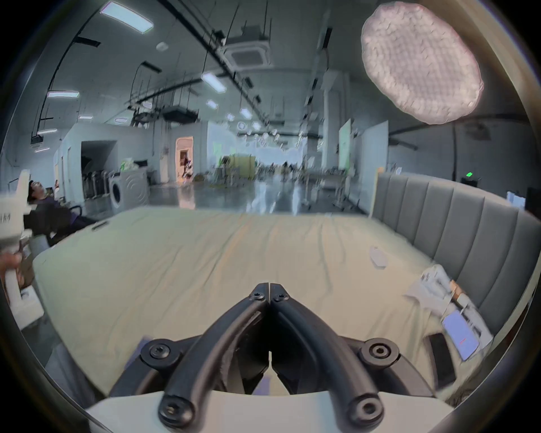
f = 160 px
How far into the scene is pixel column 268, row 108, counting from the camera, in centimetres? Estimated at 665.8 centimetres.
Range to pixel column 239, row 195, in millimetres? The depth is 4269 millimetres.
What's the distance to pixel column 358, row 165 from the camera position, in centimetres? 333.4 centimetres or so.
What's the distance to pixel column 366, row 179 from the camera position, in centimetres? Around 289.5 centimetres.
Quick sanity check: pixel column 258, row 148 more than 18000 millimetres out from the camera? No
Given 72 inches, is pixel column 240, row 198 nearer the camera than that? No
